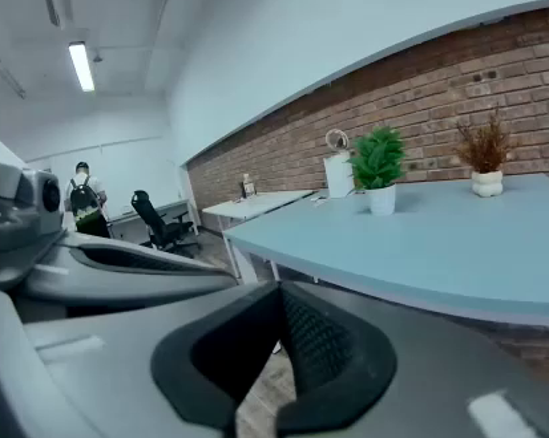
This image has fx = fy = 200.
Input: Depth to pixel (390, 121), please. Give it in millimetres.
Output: 856 millimetres.
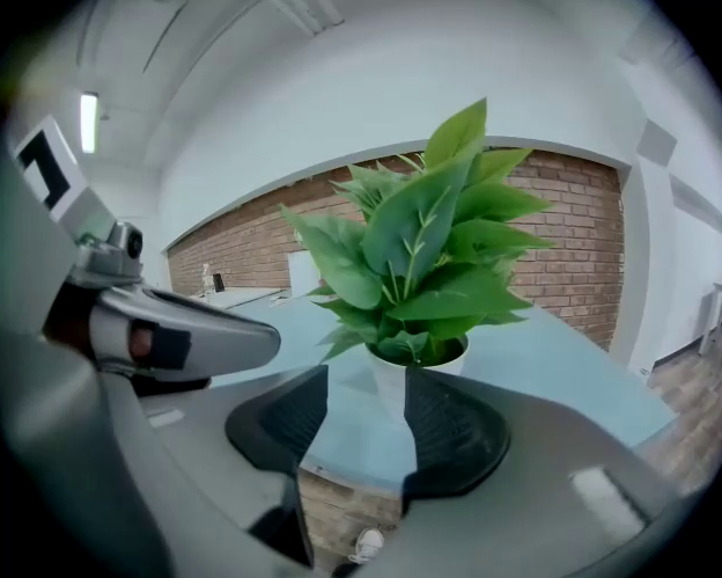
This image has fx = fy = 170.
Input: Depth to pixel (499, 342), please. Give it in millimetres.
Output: 283 millimetres.
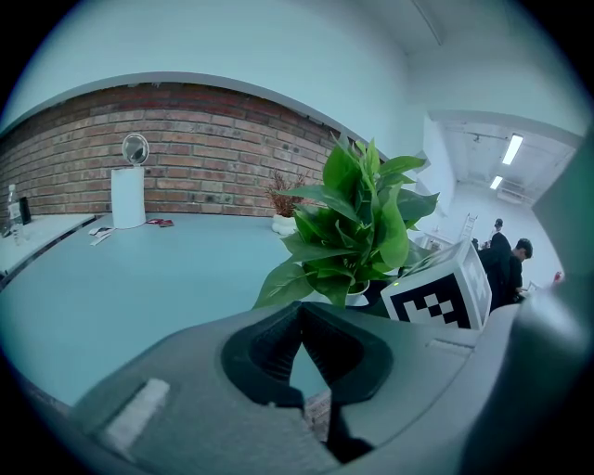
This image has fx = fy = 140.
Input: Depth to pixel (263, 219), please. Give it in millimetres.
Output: 760 millimetres.
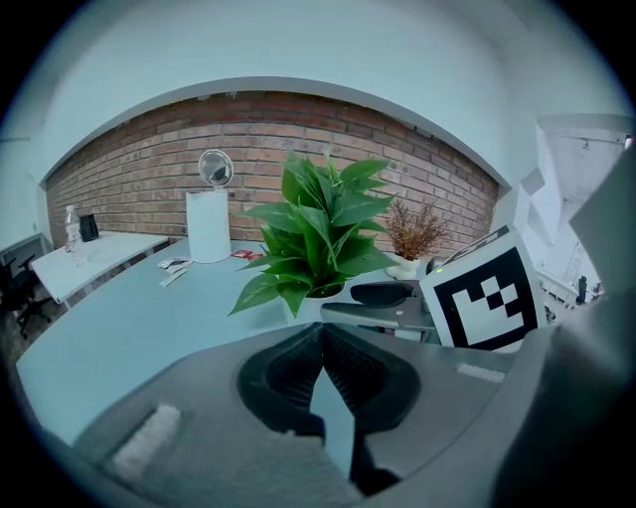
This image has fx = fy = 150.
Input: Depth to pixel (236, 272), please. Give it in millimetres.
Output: 380 millimetres.
